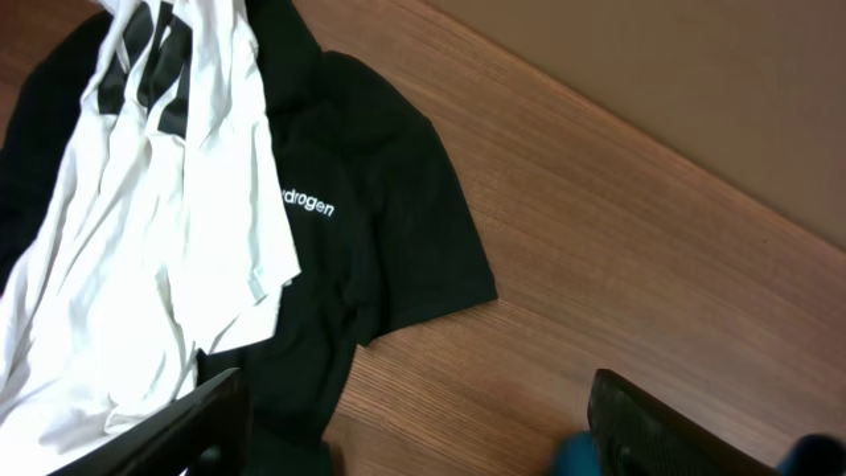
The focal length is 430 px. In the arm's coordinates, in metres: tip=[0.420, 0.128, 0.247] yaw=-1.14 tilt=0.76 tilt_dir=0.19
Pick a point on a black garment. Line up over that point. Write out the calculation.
Black garment: at (386, 238)
Going straight down, the gripper lands at: (350, 367)
Gap right in the image ≈ 0.025 m
Gap up in the image ≈ 0.105 m
Image right, in the arm's axes = (cos(yaw), sin(yaw)) = (cos(-1.14), sin(-1.14)) = (0.418, -0.909)
Image up, in the arm's axes = (-sin(yaw), cos(yaw)) = (0.909, 0.418)
Move = gap right × image right + gap up × image up = 0.025 × (0.418, -0.909) + 0.105 × (0.909, 0.418) = (0.106, 0.021) m
Goal = tip + move = (0.420, 0.128) + (0.106, 0.021) = (0.526, 0.149) m
Length of the move = √(0.106² + 0.021²) = 0.108 m
Lined up already (within 0.02 m)? 0.108 ≥ 0.02, so no
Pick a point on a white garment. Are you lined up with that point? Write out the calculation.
White garment: at (156, 265)
Going straight down, the gripper lands at: (350, 367)
Gap right in the image ≈ -0.141 m
Gap up in the image ≈ 0.069 m
Image right, in the arm's axes = (cos(yaw), sin(yaw)) = (cos(-1.14), sin(-1.14)) = (0.418, -0.909)
Image up, in the arm's axes = (-sin(yaw), cos(yaw)) = (0.909, 0.418)
Move = gap right × image right + gap up × image up = -0.141 × (0.418, -0.909) + 0.069 × (0.909, 0.418) = (0.004, 0.157) m
Goal = tip + move = (0.420, 0.128) + (0.004, 0.157) = (0.424, 0.285) m
Length of the move = √(0.004² + 0.157²) = 0.157 m
Lined up (within 0.02 m)? 0.157 ≥ 0.02, so no
